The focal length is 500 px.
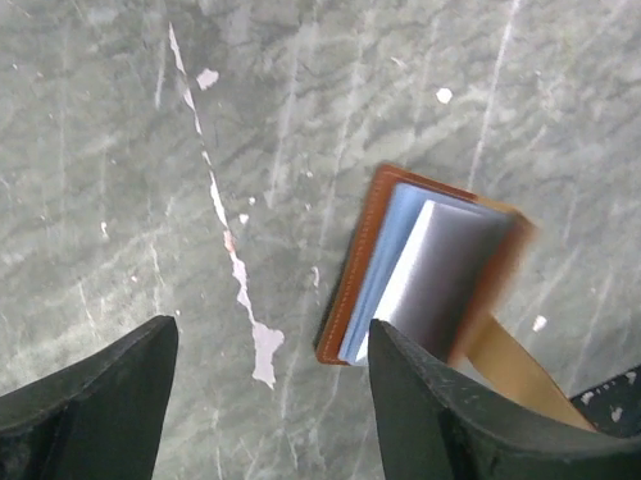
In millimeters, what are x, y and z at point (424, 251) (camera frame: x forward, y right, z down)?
(260, 53, 6)

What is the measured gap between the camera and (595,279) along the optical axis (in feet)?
1.061

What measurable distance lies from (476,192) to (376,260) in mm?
66

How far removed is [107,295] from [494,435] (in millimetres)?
184

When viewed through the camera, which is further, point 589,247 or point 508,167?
point 589,247

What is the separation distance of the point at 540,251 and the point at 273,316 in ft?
0.534

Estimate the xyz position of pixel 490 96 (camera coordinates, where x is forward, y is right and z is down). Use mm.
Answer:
(254, 83, -70)

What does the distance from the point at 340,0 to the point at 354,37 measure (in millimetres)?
16

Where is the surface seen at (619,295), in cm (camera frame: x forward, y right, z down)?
(33.7, 19.6, 3.7)

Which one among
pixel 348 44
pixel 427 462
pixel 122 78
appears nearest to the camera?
pixel 427 462

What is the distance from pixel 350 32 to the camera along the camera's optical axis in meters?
0.219

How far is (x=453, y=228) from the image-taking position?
262 mm

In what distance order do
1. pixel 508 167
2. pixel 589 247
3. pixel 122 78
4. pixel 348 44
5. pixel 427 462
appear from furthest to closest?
pixel 589 247, pixel 508 167, pixel 348 44, pixel 122 78, pixel 427 462

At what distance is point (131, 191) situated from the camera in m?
0.202

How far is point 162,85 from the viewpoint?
0.642 ft

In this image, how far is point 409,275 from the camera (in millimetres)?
262

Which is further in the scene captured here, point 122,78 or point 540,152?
point 540,152

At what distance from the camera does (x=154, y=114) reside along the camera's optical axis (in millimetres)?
197

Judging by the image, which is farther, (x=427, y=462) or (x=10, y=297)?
(x=10, y=297)

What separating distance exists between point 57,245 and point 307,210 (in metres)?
0.108

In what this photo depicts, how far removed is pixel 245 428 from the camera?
0.256 m

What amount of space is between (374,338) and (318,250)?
0.106 m

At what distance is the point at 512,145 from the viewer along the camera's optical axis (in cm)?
26.8
